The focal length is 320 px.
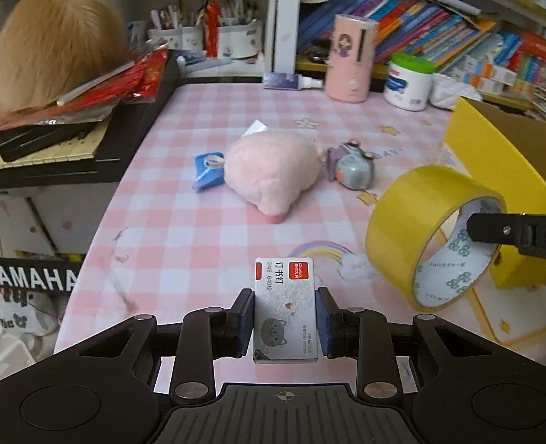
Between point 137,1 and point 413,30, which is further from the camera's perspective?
point 137,1

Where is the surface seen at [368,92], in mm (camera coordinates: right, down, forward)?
(204, -278, 635)

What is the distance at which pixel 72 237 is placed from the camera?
1.02m

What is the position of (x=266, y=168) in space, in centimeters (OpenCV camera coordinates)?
(-0.6, -4.8, 29.2)

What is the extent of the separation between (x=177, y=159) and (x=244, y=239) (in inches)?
6.64

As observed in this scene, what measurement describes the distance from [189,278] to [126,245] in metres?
0.08

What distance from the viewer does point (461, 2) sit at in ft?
1.77

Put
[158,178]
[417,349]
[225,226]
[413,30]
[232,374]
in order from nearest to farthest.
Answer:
[417,349] < [232,374] < [225,226] < [158,178] < [413,30]

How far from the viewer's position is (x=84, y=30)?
1.262ft

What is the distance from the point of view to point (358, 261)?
296 millimetres

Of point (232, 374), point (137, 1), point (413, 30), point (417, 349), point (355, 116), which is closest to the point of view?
point (417, 349)

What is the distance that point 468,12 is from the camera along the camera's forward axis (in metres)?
0.56

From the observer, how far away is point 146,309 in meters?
0.25

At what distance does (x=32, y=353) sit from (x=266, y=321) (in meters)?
1.20

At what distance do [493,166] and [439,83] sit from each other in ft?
1.30

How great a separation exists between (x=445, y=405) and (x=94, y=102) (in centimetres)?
49.8

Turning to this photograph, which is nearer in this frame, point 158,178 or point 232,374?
point 232,374

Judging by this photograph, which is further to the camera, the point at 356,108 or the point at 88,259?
the point at 356,108

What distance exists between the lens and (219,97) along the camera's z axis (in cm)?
56.5

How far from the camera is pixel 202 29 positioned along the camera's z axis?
0.71 metres

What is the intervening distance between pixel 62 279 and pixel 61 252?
16.36 inches

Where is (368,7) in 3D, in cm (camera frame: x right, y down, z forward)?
(20.8, -48.0, 58.5)

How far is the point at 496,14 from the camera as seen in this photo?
24.30 inches
